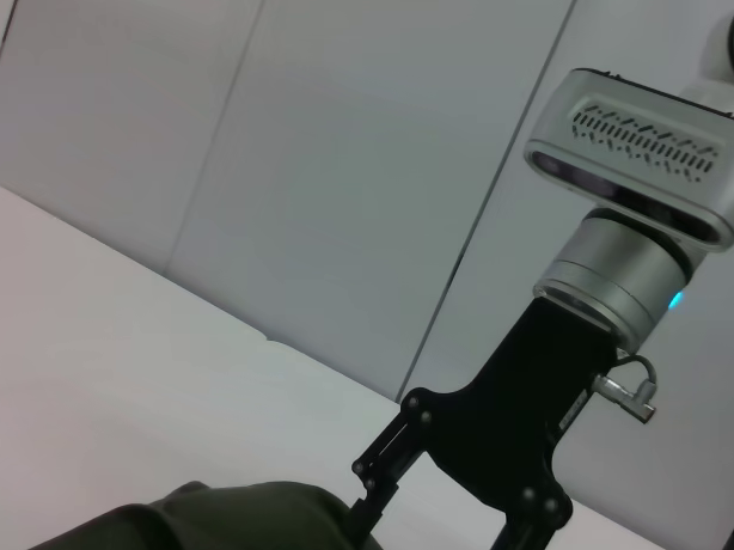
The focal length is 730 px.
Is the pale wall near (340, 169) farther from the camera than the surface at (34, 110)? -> Nope.
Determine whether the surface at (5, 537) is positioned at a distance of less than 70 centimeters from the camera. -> Yep.
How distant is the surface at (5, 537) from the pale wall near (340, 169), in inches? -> 24.9
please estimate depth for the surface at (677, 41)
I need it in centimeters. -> 80.2
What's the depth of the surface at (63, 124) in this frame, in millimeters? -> 1076
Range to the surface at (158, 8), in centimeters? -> 101.2
